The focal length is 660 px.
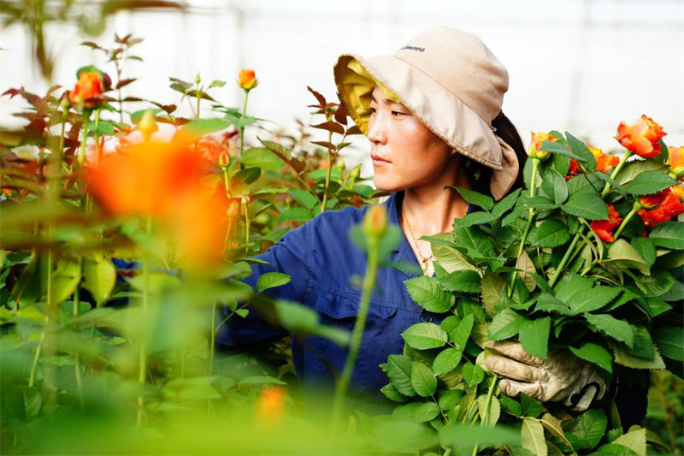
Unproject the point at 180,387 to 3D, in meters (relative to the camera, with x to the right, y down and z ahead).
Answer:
(-0.12, 0.12, 0.49)

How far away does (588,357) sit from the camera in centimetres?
96

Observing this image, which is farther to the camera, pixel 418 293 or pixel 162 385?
pixel 418 293

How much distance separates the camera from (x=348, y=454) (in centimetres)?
27

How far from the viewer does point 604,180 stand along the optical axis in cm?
105

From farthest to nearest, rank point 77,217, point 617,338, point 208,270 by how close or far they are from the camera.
1. point 617,338
2. point 77,217
3. point 208,270

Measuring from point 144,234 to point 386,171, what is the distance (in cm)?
101

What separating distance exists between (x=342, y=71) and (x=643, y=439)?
1.02 metres

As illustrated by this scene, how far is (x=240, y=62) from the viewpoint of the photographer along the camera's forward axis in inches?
275

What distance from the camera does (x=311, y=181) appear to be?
179 cm

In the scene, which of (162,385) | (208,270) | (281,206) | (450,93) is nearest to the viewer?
(208,270)

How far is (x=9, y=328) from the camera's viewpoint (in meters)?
0.75

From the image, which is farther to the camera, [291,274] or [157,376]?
[291,274]

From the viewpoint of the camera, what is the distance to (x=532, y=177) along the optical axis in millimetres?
1071

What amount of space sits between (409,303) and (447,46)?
22.6 inches

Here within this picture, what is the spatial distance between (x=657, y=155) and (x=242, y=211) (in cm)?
71

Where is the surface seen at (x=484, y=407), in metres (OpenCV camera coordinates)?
(0.22, 0.27, 1.01)

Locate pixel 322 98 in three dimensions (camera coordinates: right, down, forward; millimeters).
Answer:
(-42, -279, 1438)

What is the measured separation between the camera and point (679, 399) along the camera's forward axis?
3.03 meters

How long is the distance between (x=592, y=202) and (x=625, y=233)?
12 cm

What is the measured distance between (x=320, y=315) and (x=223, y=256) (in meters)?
0.71

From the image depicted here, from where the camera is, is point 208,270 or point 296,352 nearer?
point 208,270

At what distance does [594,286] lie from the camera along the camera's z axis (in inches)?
39.4
